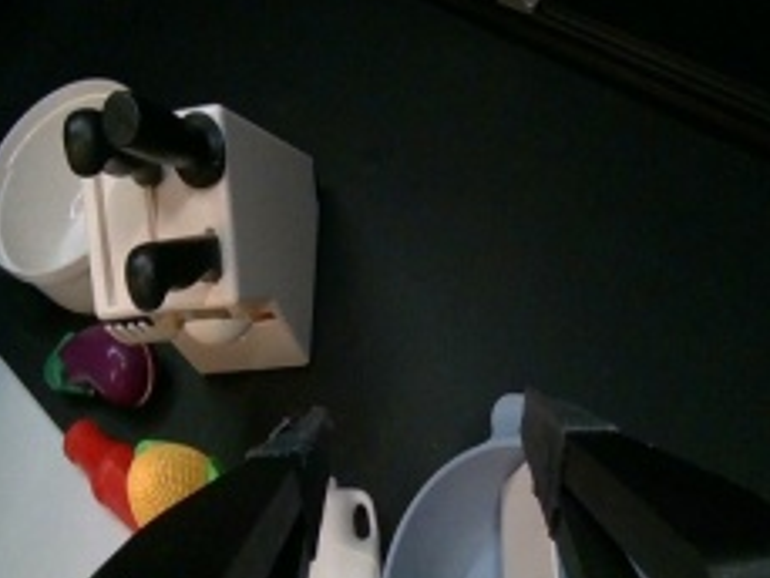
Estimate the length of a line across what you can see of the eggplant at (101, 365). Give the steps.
Real size ≈ 8.2 cm
Edges: (51, 353), (156, 378)
Size in the image = √((156 - 51)² + (378 - 353)²) = 108 px
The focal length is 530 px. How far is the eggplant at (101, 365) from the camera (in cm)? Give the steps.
Depth = focal length · real size / size in the image = 530 · 8.2 / 108 = 40.2 cm
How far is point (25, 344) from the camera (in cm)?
43.0
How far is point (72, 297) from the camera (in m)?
0.400
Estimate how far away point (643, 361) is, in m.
0.324
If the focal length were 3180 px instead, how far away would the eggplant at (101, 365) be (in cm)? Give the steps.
Depth = focal length · real size / size in the image = 3180 · 8.2 / 108 = 241.4 cm
